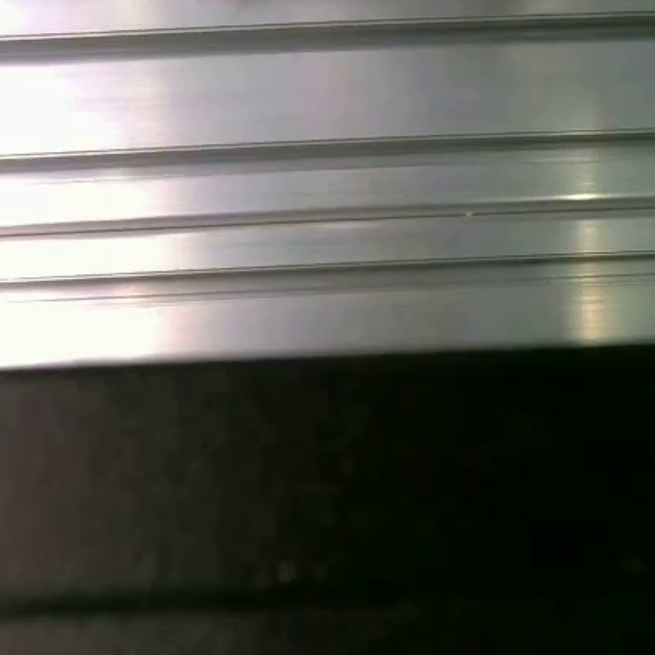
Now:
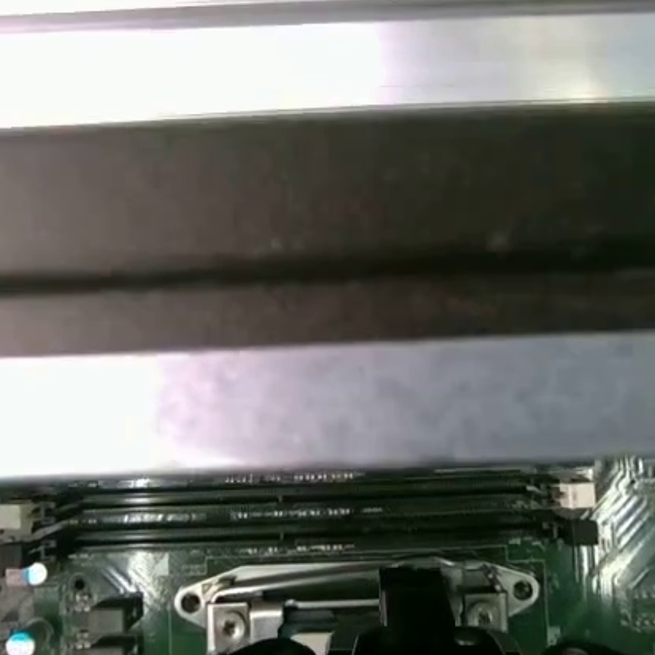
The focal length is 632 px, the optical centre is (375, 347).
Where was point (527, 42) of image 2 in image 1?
[541, 70]
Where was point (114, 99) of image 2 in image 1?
[106, 130]
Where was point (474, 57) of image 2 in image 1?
[486, 86]
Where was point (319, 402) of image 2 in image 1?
out of view
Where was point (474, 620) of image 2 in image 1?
out of view
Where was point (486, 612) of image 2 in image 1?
out of view
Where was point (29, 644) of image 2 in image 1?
out of view
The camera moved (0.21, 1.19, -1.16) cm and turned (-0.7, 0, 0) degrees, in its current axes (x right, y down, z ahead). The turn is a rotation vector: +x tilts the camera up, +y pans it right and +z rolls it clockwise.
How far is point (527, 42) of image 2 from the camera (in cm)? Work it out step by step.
Same point in image 1: (541, 70)
Lens distortion: small
Without the rotation = (541, 70) rotated by (0.7, 0, 0) degrees = (542, 61)
Disparity in y = 61 - 42 = 19 px
Pixels from centre = 61 - 347 = -286 px
Depth = (focal length * move down - pixels from centre * move ahead) / disparity = (632 * 1.19 - (-286) * (-1.16)) / 19 = (752.08 - 331.76) / 19 = 420.32 / 19 = 22.1 cm
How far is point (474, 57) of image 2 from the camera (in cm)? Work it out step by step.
Same point in image 1: (486, 86)
Lens distortion: small
Without the rotation = (486, 86) rotated by (0.7, 0, 0) degrees = (487, 77)
Disparity in y = 77 - 57 = 20 px
Pixels from centre = 77 - 347 = -270 px
Depth = (focal length * move down - pixels from centre * move ahead) / disparity = (632 * 1.19 - (-270) * (-1.16)) / 20 = (752.08 - 313.2) / 20 = 438.88 / 20 = 21.9 cm
